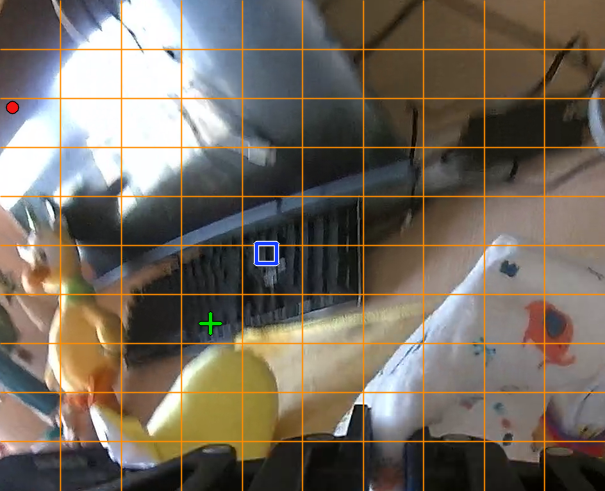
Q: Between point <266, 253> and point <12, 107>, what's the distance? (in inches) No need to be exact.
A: 16 inches
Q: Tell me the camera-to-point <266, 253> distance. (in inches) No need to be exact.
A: 21 inches
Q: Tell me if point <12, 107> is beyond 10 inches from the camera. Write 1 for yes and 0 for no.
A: 1
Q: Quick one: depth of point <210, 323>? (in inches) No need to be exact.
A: 22 inches
